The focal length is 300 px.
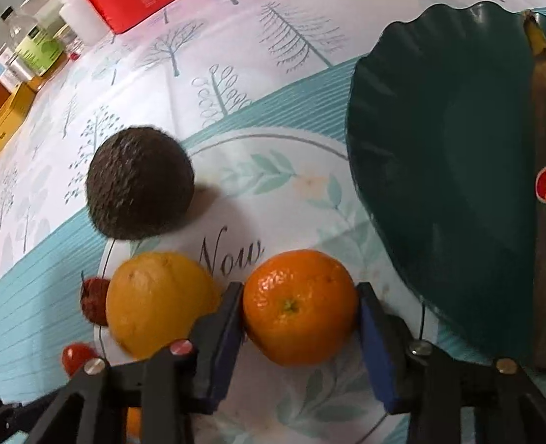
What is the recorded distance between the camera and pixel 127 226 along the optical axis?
0.138 metres

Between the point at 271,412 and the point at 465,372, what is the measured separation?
8.8cm

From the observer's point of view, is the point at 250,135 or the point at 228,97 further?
the point at 228,97

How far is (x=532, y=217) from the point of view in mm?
103

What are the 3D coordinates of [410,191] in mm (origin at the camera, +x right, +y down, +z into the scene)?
(58, -13, 117)

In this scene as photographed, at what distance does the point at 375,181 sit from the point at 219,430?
0.451 feet

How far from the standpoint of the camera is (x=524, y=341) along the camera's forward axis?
0.245 ft

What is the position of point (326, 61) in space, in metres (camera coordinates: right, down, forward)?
(0.036, -0.112, 0.186)

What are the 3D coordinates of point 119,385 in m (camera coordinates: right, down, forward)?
(-0.045, 0.046, 0.069)

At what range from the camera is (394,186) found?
0.117 metres

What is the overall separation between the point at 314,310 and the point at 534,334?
82 mm

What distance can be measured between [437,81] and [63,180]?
324 millimetres

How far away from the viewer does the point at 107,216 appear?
135 millimetres

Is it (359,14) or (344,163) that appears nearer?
(344,163)

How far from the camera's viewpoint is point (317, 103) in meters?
0.173

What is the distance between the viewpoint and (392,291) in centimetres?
12.1

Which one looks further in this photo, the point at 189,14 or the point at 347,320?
the point at 189,14

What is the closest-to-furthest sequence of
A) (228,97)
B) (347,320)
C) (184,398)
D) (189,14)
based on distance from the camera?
(184,398), (347,320), (228,97), (189,14)

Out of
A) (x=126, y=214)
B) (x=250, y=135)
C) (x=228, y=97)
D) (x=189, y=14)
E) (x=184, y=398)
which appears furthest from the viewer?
(x=189, y=14)

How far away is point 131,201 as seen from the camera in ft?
0.429

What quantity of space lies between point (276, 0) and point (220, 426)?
1.145 ft

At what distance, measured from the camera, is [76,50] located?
410 millimetres

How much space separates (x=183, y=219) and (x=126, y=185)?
49 mm
